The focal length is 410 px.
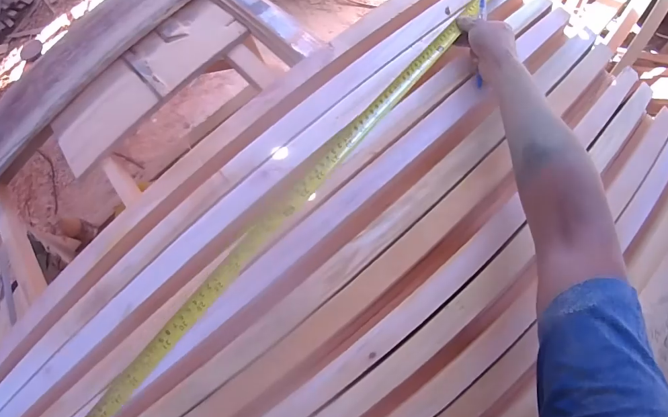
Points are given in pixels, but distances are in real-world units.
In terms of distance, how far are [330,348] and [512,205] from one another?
27.9cm

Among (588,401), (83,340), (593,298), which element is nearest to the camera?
(588,401)

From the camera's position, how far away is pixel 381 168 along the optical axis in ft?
1.670

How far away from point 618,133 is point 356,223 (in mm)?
417

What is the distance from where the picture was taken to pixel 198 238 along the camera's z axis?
19.87 inches

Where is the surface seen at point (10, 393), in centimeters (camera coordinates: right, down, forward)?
(-50.4, 28.6, 45.2)

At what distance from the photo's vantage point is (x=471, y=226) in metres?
0.474

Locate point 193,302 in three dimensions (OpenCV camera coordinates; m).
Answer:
(-0.131, 0.088, 0.365)

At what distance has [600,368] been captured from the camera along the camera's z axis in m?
0.208

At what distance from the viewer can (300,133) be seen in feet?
1.775

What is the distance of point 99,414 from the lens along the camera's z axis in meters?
0.312

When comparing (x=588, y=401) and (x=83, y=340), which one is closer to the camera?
(x=588, y=401)

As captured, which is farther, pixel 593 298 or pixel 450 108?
pixel 450 108

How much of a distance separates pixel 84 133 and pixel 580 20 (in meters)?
1.952

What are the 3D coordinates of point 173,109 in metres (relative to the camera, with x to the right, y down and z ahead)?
(-0.692, -0.445, 1.683)

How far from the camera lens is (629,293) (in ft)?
0.817

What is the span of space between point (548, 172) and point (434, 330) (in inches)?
8.40

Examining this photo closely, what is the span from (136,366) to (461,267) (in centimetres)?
36.4

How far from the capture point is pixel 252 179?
20.71 inches

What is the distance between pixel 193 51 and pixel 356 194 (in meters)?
0.495

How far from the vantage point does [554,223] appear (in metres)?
0.319

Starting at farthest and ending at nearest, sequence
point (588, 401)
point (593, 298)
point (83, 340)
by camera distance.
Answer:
point (83, 340)
point (593, 298)
point (588, 401)
